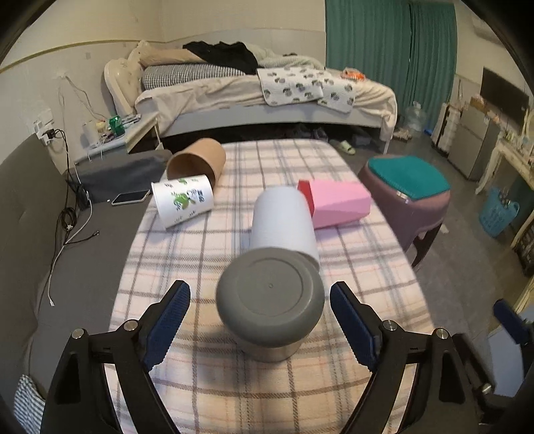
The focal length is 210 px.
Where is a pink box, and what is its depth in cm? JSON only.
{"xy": [334, 202], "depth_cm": 23.8}
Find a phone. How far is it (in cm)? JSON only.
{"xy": [136, 196], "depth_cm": 67.3}
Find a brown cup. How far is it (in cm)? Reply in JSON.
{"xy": [204, 157], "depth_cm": 28.4}
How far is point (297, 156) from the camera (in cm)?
42.1
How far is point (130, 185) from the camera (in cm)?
67.9
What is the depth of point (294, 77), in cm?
109.8
